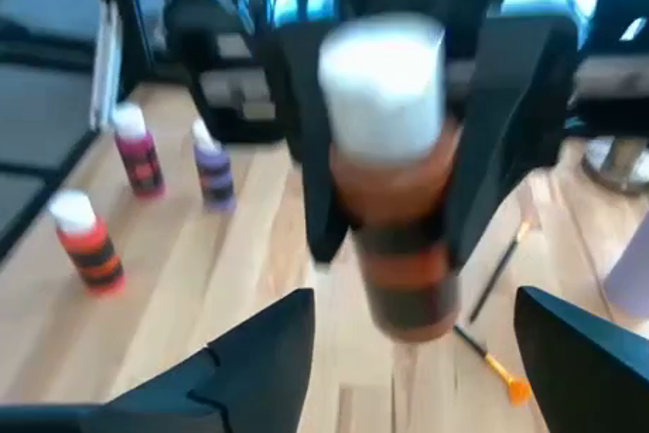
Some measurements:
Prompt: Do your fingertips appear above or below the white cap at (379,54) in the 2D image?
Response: The fingertips appear below the white cap at (379,54) in the 2D image.

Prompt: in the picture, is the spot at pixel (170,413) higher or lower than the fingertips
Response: The spot at pixel (170,413) is lower in the picture.

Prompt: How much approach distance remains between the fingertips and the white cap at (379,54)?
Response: Roughly 0.01 metres ahead of the tips.

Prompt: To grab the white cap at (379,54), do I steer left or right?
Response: left

